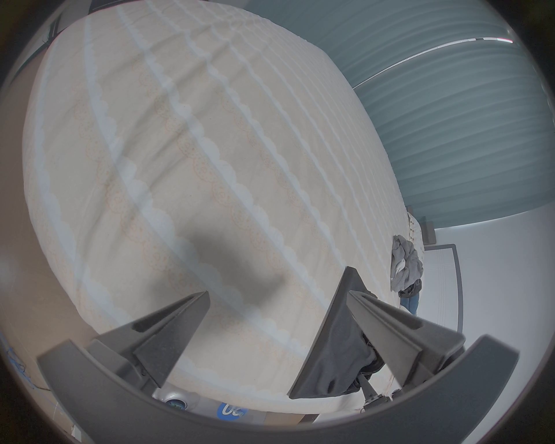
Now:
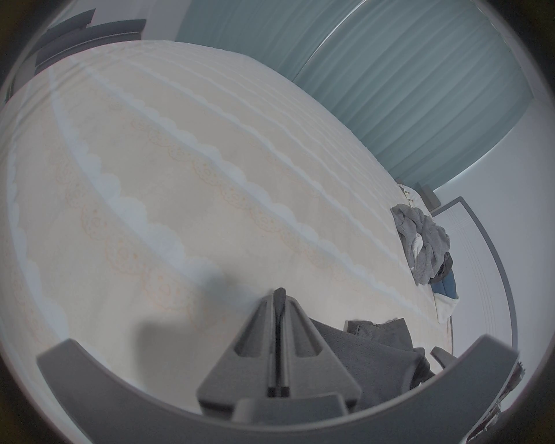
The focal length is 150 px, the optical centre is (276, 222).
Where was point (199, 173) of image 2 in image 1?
[338, 213]
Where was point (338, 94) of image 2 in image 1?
[389, 115]
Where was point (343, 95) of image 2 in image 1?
[394, 118]
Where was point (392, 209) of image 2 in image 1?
[394, 236]
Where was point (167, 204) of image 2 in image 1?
[332, 227]
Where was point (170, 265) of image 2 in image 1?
[333, 250]
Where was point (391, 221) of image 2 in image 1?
[390, 243]
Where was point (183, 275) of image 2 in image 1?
[335, 253]
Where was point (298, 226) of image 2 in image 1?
[357, 241]
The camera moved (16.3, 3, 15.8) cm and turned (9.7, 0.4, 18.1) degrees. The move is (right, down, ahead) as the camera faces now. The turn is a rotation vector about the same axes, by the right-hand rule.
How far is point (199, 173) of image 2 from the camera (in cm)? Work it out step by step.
Match in image 1: (338, 213)
Lens distortion: too large to triangulate
Depth ~ 10.2 cm
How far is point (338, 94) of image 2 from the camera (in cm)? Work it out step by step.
Match in image 1: (389, 115)
Lens distortion: too large to triangulate
Depth ~ 94.2 cm
